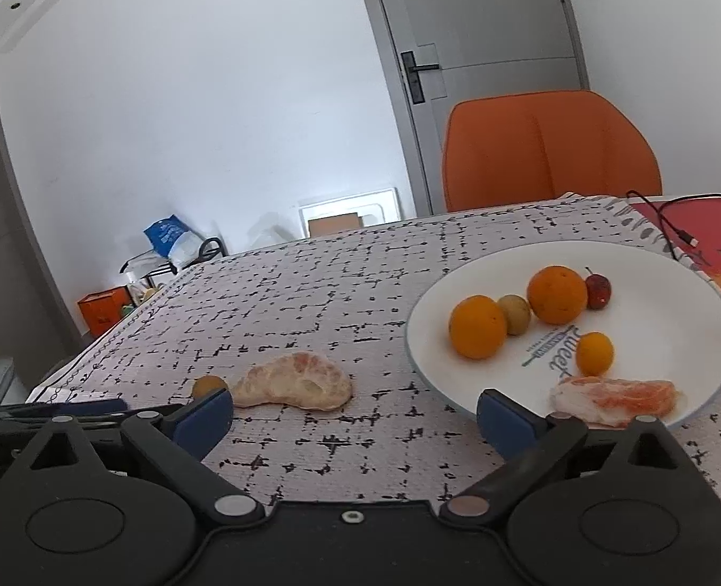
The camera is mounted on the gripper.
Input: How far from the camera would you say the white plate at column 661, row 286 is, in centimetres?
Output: Roughly 21.6cm
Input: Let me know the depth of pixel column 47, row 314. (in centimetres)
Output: Roughly 213.2cm
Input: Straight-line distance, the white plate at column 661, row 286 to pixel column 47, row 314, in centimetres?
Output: Roughly 307.2cm
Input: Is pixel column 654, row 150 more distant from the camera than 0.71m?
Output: Yep
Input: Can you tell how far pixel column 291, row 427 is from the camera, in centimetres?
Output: Roughly 23.4cm
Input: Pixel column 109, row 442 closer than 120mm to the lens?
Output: Yep
